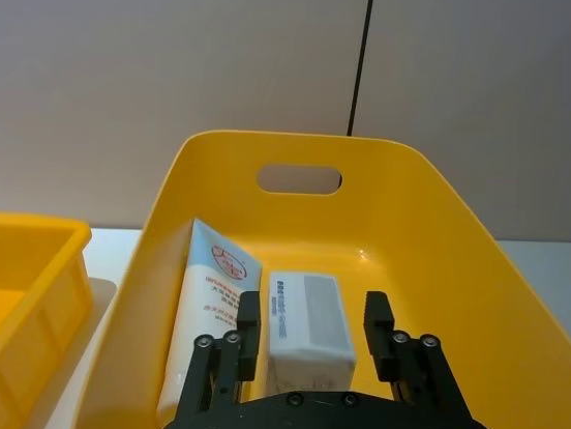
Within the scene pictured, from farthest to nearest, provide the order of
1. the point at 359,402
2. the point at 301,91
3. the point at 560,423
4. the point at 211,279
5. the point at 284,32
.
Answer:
the point at 301,91 > the point at 284,32 > the point at 211,279 > the point at 560,423 > the point at 359,402

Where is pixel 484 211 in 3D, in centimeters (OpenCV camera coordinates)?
(21.5, -0.3, 43.6)

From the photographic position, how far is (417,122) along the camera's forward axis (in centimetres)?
38.0

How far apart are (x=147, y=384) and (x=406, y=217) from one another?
251 millimetres

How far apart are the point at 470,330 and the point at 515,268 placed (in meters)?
0.056

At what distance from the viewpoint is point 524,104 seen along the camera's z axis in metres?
0.371

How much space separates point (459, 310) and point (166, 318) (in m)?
0.194

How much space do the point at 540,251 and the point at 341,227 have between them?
0.231 metres

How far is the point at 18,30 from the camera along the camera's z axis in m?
0.322

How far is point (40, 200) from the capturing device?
40.6 centimetres

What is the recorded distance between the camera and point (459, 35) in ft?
1.109

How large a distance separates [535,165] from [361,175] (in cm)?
18.3

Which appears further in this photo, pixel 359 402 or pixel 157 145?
pixel 157 145

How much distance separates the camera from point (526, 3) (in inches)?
12.81

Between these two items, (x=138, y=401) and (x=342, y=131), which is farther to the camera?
(x=342, y=131)

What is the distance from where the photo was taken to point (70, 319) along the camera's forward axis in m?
0.291

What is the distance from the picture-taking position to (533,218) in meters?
0.440

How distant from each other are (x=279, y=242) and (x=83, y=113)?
21.5 cm

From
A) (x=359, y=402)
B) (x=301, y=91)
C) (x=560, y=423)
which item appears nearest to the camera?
(x=359, y=402)

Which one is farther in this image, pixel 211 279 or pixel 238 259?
pixel 238 259

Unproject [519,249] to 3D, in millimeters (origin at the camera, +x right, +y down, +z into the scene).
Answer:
(261, 39, 447)

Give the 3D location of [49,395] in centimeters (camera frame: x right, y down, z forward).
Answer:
(-15.5, 11.9, 26.3)

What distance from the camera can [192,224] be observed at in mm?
350
